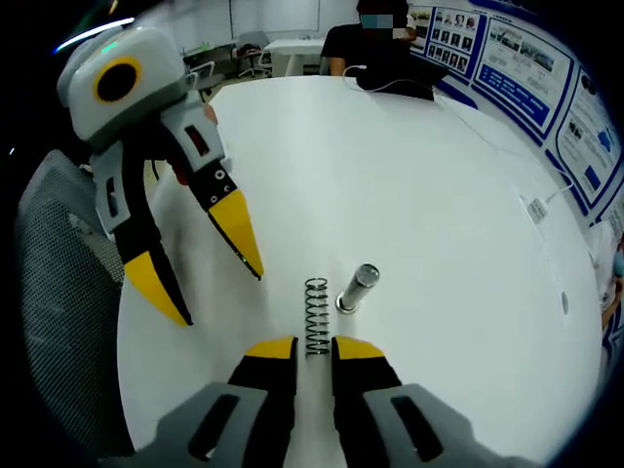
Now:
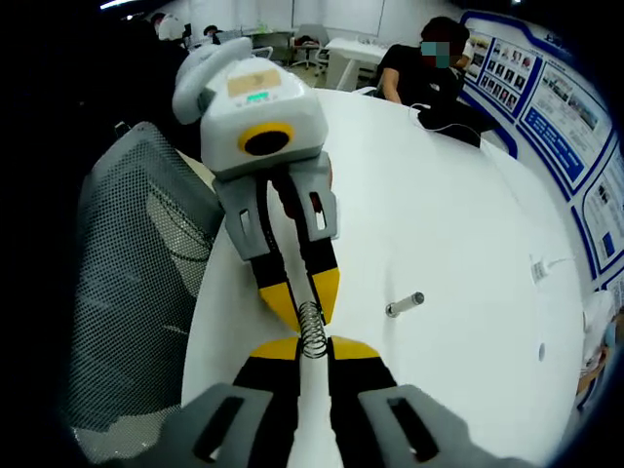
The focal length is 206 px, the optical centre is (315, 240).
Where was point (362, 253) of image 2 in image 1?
[292, 234]
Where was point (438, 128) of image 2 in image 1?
[379, 87]
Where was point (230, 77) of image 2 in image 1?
moved
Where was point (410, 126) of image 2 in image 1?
[349, 91]
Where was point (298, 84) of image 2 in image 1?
moved
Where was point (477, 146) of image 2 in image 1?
[430, 100]
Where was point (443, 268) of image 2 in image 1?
[415, 230]
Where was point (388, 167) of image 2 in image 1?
[322, 131]
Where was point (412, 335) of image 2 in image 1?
[389, 334]
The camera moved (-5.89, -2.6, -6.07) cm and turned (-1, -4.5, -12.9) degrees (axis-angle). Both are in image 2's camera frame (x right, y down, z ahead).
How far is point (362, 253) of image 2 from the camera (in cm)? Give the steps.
In image 1: (292, 234)
Lens distortion: small
With the camera's turn undone = (292, 234) rotated by (1, 4.5, 12.9) degrees = (310, 227)
Parallax in x = 310 - 362 = -52 px
Pixels from centre = 310 - 315 = -5 px
Depth = (focal length * move right - pixels from centre * move ahead) / parallax = (206 * (-5.89) - (-5) * (-6.07)) / (-52) = (-1213.34 - 30.35) / (-52) = -1243.69 / (-52) = 23.9 cm
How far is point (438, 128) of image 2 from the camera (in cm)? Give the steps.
In image 1: (379, 87)
Lens distortion: too large to triangulate
Estimated depth ≈ 41.5 cm
